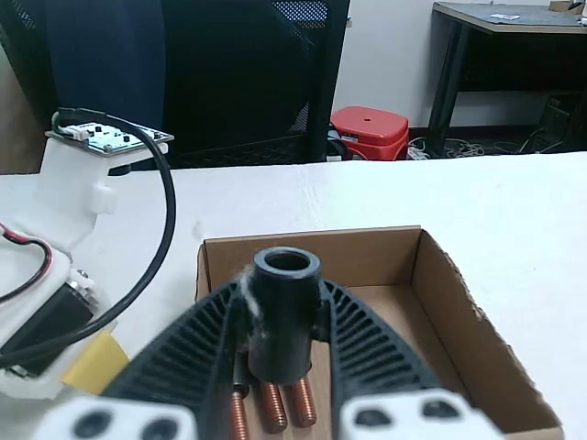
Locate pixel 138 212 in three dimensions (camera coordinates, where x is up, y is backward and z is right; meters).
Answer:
(0.007, -0.377, -0.149)

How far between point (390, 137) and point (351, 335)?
3.822 feet

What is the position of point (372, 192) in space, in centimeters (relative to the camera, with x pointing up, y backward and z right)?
(2.7, -41.1, 7.0)

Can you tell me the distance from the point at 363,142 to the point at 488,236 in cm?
91.1

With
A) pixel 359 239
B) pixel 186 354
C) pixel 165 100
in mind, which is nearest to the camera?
pixel 186 354

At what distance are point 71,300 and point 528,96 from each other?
6.809ft

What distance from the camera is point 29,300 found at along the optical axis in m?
0.158

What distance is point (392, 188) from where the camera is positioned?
1.375 ft

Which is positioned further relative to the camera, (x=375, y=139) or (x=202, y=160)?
(x=375, y=139)

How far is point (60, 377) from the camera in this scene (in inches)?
6.78

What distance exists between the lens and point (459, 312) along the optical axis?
0.781 ft

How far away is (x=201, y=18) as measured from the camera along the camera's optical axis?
46.9 cm

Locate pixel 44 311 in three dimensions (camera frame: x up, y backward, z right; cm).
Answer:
(-3.6, -16.2, -10.1)

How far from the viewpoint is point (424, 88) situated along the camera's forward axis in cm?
180.2

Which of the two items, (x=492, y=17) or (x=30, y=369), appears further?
(x=492, y=17)

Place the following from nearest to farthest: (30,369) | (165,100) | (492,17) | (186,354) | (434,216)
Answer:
1. (186,354)
2. (30,369)
3. (434,216)
4. (165,100)
5. (492,17)

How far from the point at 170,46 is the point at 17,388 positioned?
417 mm

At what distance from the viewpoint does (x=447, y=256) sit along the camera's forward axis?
252mm

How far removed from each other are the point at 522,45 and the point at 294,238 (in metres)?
1.744

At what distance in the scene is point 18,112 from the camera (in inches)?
48.43

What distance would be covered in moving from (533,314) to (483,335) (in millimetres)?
86

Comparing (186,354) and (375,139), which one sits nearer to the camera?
(186,354)

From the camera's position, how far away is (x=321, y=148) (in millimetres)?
693
